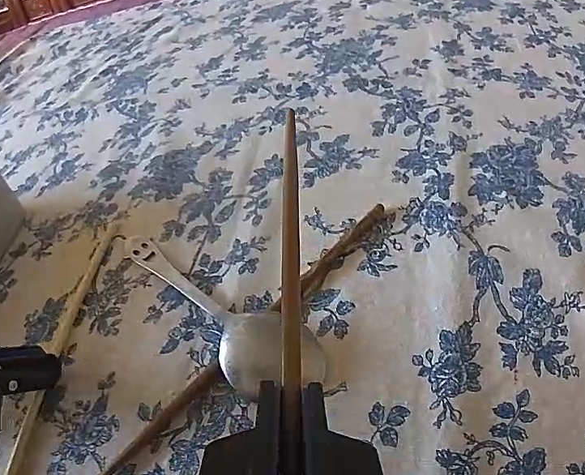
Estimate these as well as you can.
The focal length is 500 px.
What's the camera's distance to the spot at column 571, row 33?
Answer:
40.5 centimeters
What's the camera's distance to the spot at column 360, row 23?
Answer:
48.2 centimeters
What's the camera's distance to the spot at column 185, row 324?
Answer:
25.1 centimeters
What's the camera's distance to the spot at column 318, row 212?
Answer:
28.9 centimeters
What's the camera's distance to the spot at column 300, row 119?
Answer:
36.7 centimeters
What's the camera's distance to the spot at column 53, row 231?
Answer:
33.7 centimeters
